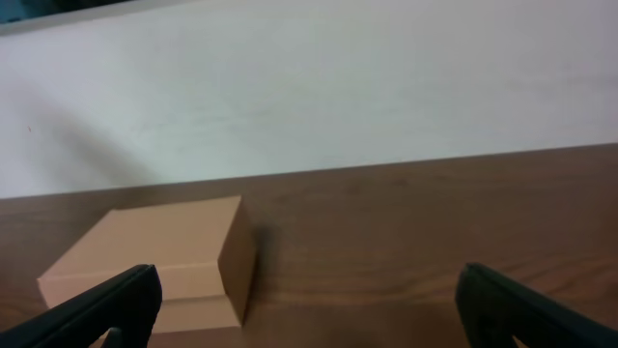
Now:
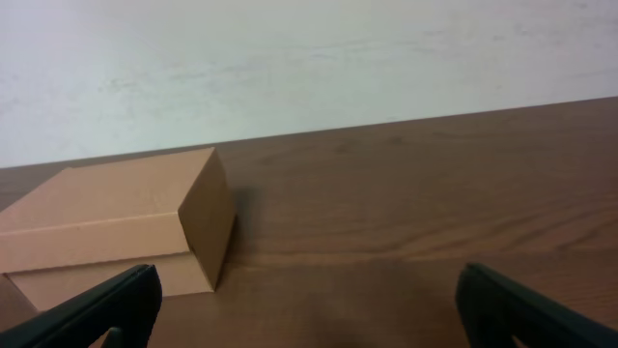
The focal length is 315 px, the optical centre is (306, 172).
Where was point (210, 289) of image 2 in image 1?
[238, 324]
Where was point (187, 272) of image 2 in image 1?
[221, 309]
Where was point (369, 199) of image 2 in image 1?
[376, 241]
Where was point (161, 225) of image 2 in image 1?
[203, 273]
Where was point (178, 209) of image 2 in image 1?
[217, 259]
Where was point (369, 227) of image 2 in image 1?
[376, 269]
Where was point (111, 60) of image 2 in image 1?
[144, 104]
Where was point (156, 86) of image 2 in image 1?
[183, 127]
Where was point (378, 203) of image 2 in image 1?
[384, 246]
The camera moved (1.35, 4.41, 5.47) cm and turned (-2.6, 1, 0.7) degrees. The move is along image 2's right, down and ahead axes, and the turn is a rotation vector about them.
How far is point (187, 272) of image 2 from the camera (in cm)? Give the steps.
In image 1: (221, 309)
Lens distortion: small
With the camera's turn undone = (221, 309) rotated by (2.6, -1, -0.7) degrees = (218, 294)
Disparity in x = 218 - 187 = 31 px
Pixels from centre = 218 - 306 = -88 px
Depth = (focal length * move right - pixels from centre * move ahead) / disparity = (315 * 1.35 - (-88) * 5.47) / 31 = (425.25 - (-481.36)) / 31 = 906.61 / 31 = 29.2 cm
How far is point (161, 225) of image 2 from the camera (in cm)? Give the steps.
In image 1: (203, 273)
Lens distortion: small
With the camera's turn undone = (203, 273) rotated by (2.6, -1, -0.7) degrees = (199, 259)
Disparity in x = 199 - 161 = 38 px
Pixels from centre = 199 - 306 = -107 px
Depth = (focal length * move right - pixels from centre * move ahead) / disparity = (315 * 1.35 - (-107) * 5.47) / 38 = (425.25 - (-585.29)) / 38 = 1010.54 / 38 = 26.6 cm
